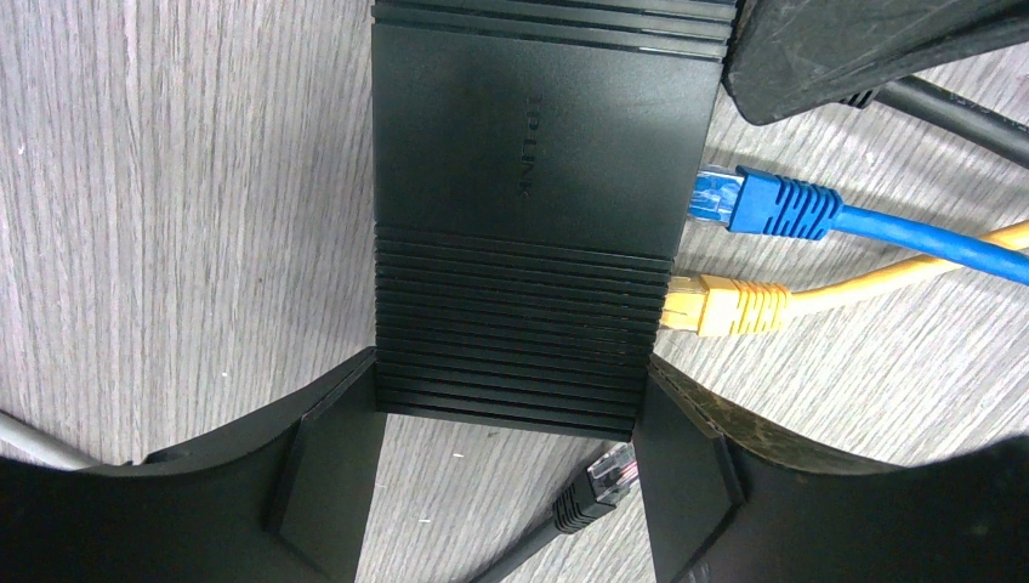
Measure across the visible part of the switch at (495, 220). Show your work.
True size ≈ 6.4 cm
Endpoints: (376, 220), (684, 221)
Apparent size = √((684 − 376)² + (221 − 220)²) = 308 px
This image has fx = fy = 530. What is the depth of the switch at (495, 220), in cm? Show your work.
Depth = focal length × true size / apparent size = 530 × 6.4 / 308 = 11.0 cm
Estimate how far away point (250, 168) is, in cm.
13.4
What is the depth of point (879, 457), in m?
0.17
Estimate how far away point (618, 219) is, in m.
0.11
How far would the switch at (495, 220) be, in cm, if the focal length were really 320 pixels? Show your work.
Depth = focal length × true size / apparent size = 320 × 6.4 / 308 = 6.6 cm
